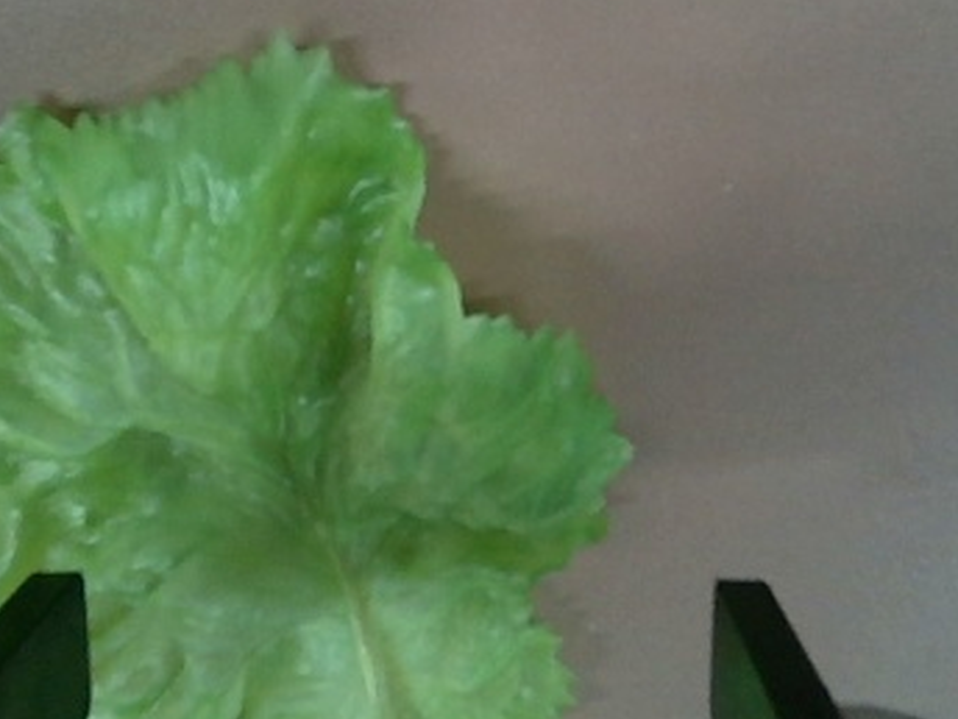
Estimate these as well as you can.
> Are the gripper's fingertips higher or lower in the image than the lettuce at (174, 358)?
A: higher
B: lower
B
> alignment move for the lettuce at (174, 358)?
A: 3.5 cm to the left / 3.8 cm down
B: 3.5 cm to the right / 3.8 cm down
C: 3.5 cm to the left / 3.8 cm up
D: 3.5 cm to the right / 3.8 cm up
C
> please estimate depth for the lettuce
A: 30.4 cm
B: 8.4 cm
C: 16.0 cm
C
